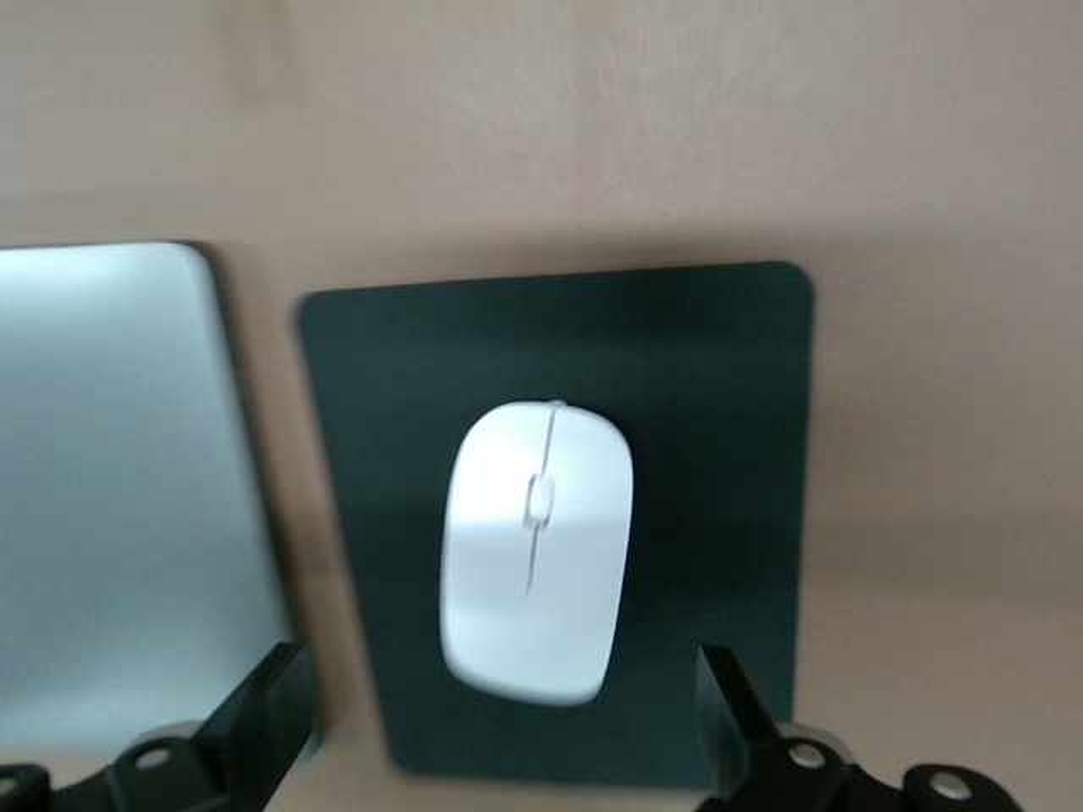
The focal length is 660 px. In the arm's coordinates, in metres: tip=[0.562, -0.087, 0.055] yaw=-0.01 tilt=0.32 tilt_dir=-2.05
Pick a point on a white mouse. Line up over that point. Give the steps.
White mouse: at (540, 550)
Going straight down, the gripper lands at: (540, 538)
Offset right in the image: about 0.000 m
Offset up in the image: about -0.005 m
Image right, in the arm's axes = (cos(yaw), sin(yaw)) = (cos(-0.01), sin(-0.01)) = (1.000, -0.010)
Image up, in the arm's axes = (-sin(yaw), cos(yaw)) = (0.010, 1.000)
Move = offset right * image right + offset up * image up = 0.000 * (1.000, -0.010) + (-0.005) * (0.010, 1.000) = (0.000, -0.005) m
New position = tip + move = (0.562, -0.087) + (0.000, -0.005) = (0.562, -0.092) m
Length of the move = sqrt(0.000^2 + (-0.005)^2) = 0.005 m
Already lined up (within 0.02 m)? 0.005 < 0.02, so yes
